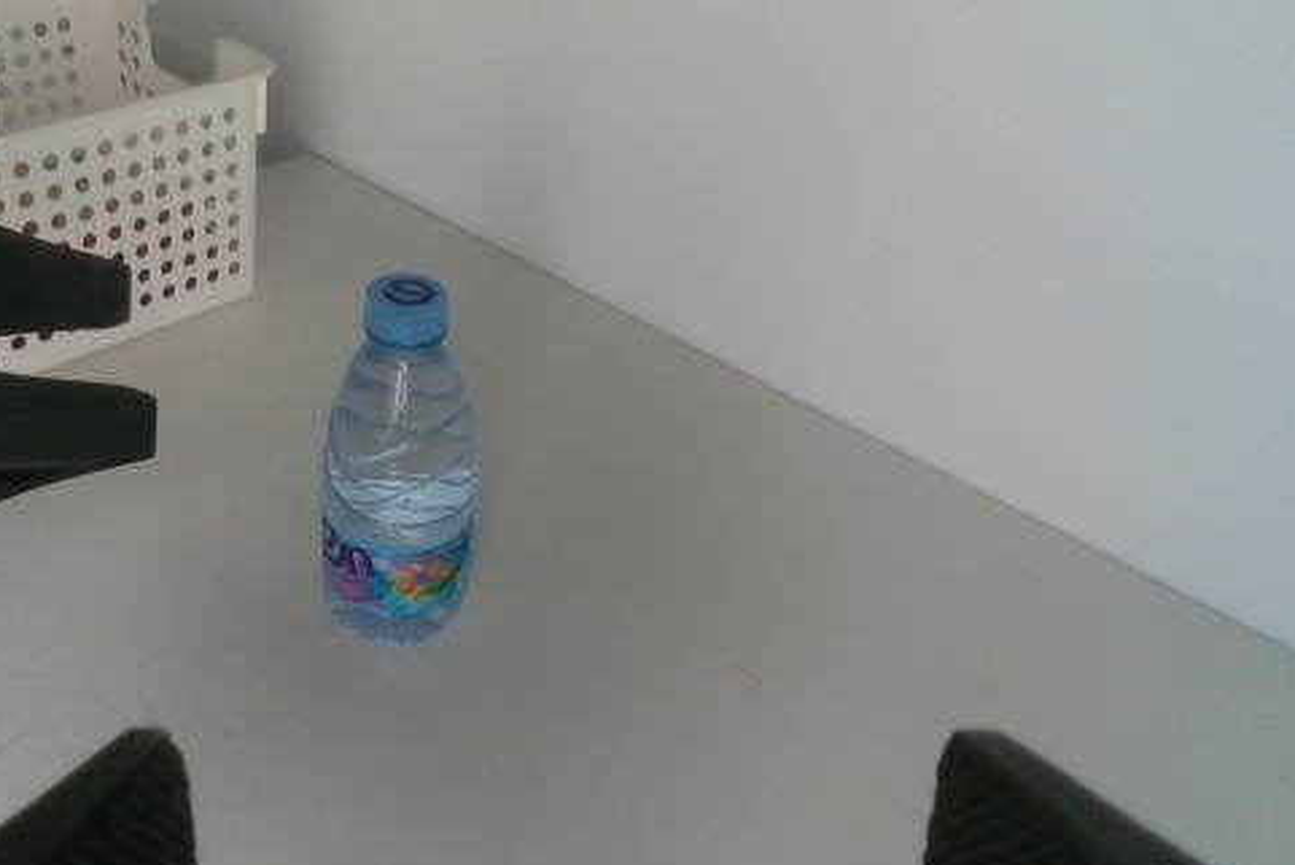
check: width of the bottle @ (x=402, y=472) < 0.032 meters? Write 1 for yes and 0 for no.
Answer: 0
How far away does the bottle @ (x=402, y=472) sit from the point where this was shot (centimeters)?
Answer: It's about 46.2 centimeters away.
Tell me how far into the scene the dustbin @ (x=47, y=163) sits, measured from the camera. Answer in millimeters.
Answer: 586 millimeters, roughly.
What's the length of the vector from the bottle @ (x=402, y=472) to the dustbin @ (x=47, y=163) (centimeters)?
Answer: About 26.4 centimeters apart.
